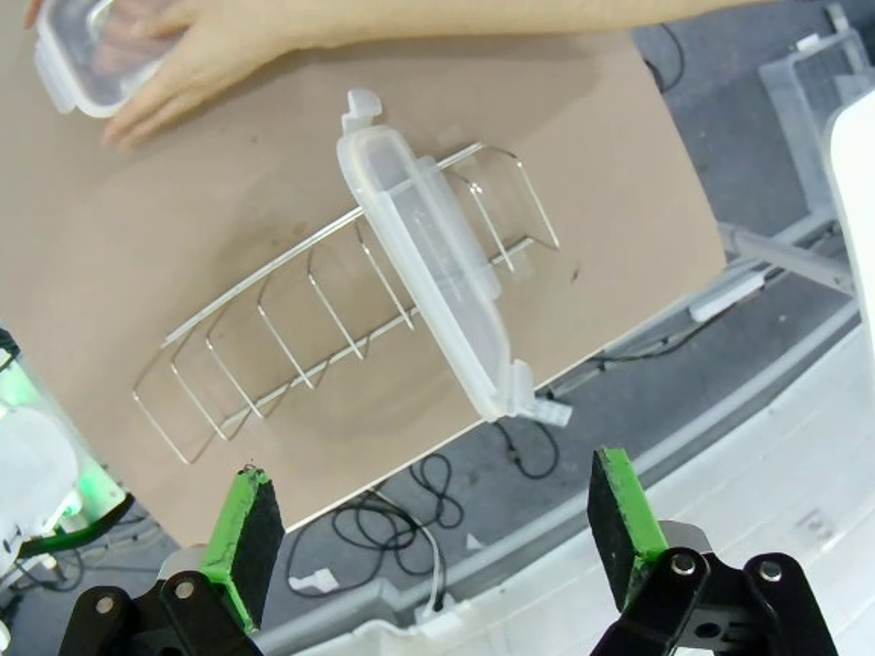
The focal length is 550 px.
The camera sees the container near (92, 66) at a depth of 14 inches.
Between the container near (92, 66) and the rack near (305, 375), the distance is 13 inches.
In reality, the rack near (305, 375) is 4 inches wide.
